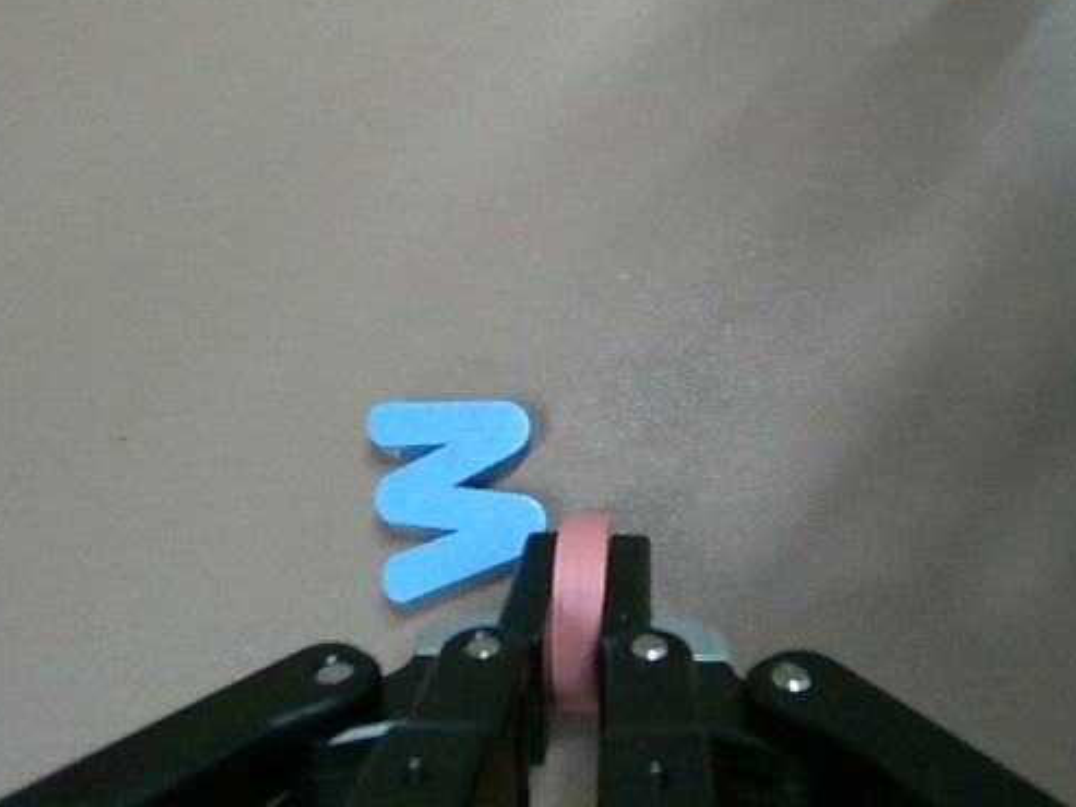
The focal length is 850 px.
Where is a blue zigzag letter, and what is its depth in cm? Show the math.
Location: (461, 446)
Edges: (451, 403), (467, 581)
Size in the image = sqrt((467 - 451)**2 + (581 - 403)**2) = 179 px
Physical size ~ 3.4 cm
Distance = focal length * physical size / size in the image = 850 * 3.4 / 179 = 16.1 cm
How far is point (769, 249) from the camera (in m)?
0.197
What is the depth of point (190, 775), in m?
0.091
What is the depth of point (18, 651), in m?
0.149
